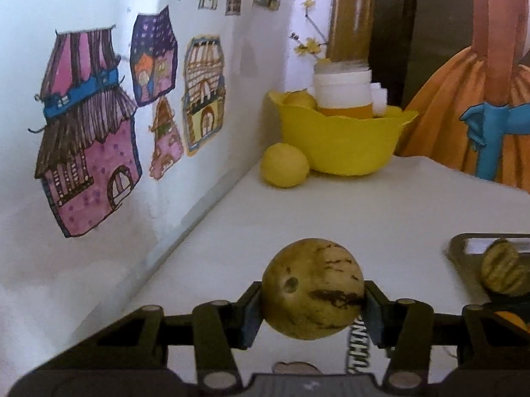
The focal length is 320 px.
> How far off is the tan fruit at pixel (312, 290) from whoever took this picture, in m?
0.129 meters from the camera.
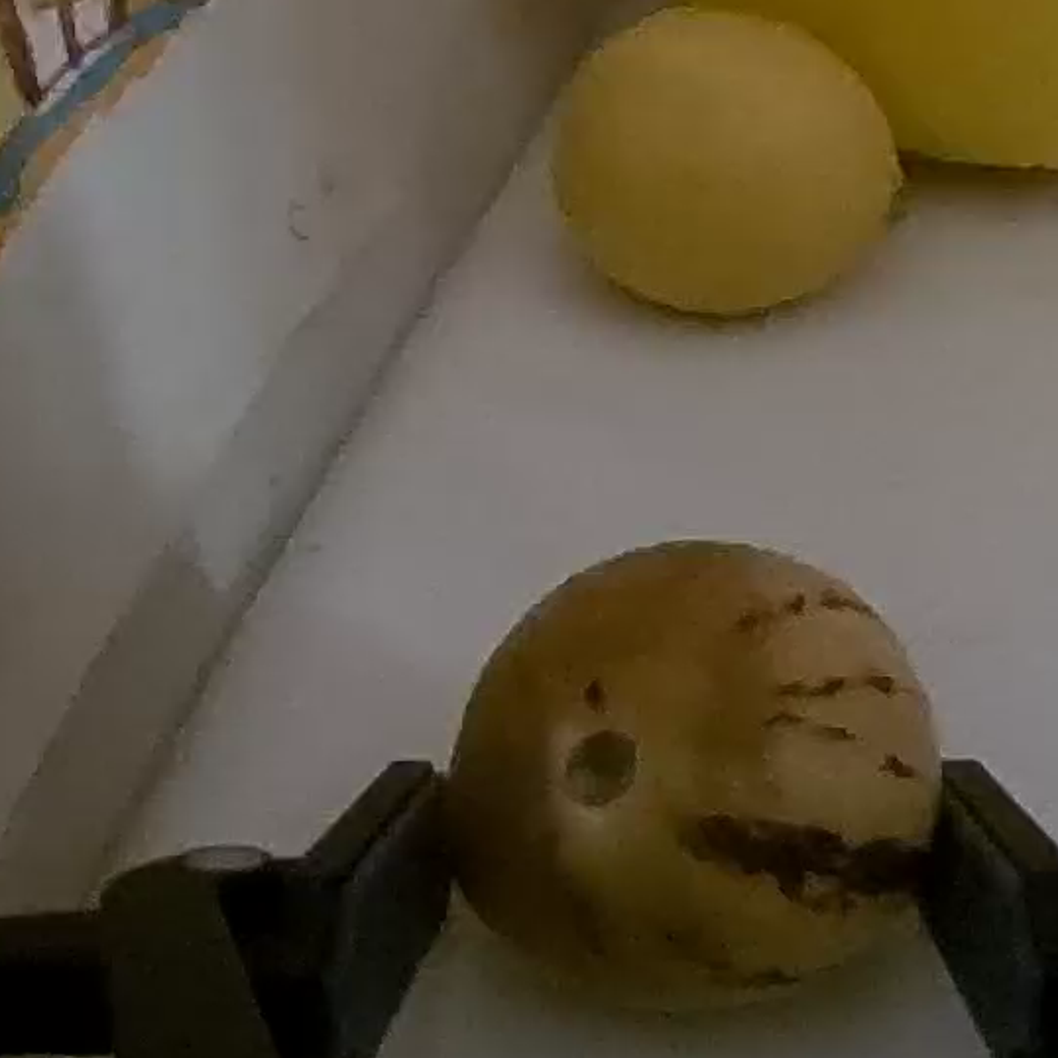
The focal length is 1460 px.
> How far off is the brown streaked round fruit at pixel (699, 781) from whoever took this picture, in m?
0.131 meters from the camera.
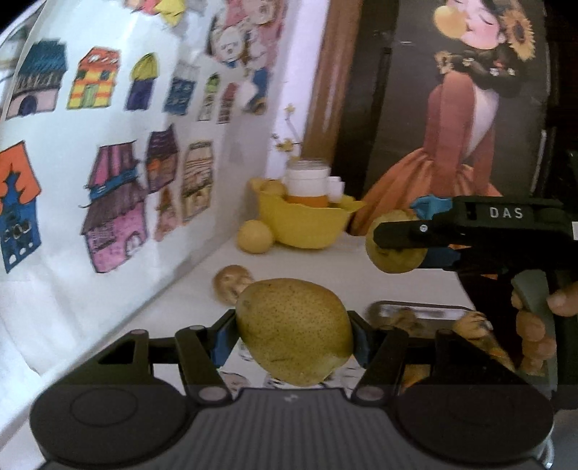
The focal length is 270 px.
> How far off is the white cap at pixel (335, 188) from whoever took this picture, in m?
0.530 meters from the camera.
